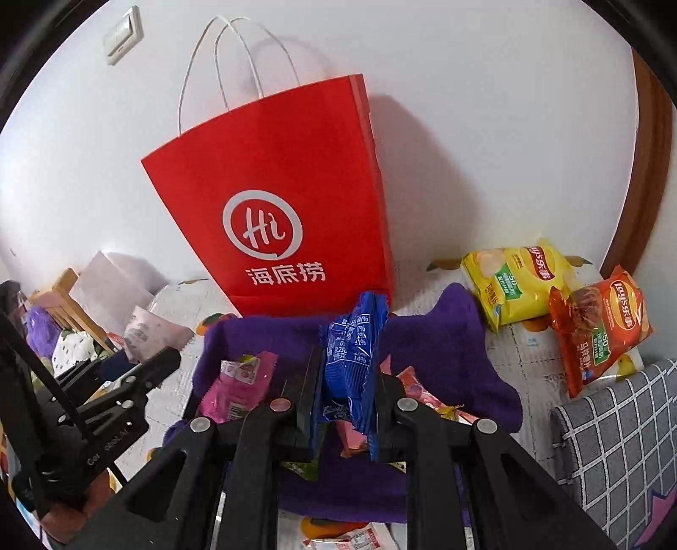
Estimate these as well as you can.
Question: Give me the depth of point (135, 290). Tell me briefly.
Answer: Depth: 45.8 centimetres.

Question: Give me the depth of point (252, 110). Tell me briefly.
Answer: Depth: 15.7 centimetres.

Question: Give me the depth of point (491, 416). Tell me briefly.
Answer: Depth: 18.2 centimetres.

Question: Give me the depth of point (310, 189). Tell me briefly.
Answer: Depth: 20.7 centimetres.

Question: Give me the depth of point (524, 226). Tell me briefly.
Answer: Depth: 32.7 centimetres.

